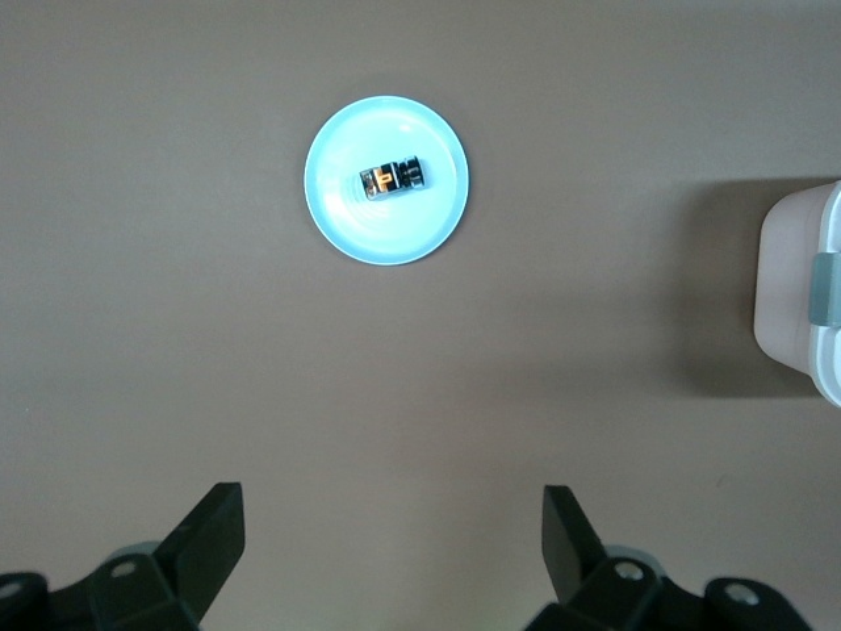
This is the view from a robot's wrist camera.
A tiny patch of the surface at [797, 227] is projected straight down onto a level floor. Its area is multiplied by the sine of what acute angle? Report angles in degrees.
9 deg

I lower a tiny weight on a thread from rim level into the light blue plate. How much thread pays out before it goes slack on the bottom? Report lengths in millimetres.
10 millimetres

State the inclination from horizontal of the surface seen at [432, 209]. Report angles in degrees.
5 deg

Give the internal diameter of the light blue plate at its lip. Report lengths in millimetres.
170 millimetres

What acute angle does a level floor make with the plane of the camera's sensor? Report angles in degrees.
8 deg

